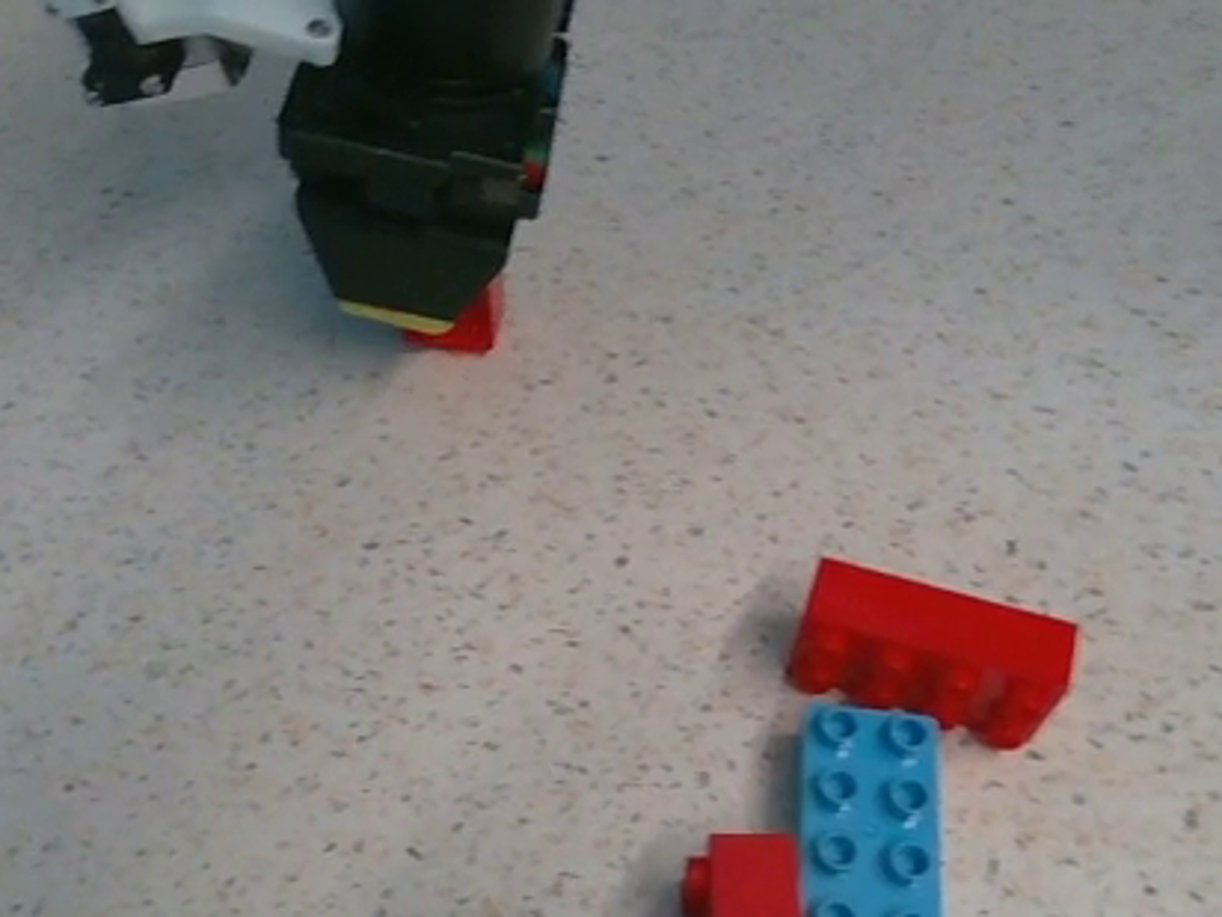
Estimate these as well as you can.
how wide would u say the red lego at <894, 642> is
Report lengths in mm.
around 31 millimetres
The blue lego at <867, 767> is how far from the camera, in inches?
around 10.9 inches
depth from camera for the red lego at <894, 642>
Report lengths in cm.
around 28.1 centimetres
